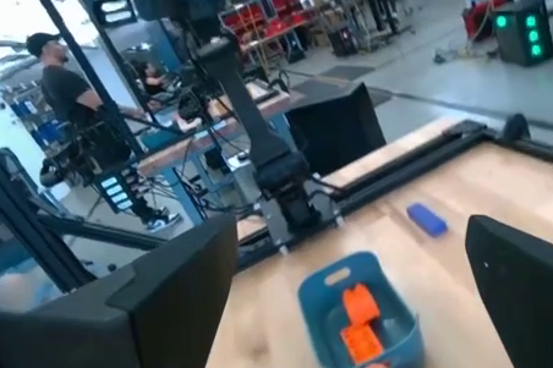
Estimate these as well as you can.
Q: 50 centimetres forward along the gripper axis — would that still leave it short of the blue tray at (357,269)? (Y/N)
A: N
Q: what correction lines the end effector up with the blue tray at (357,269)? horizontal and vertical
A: right by 3.9 centimetres / down by 23.0 centimetres
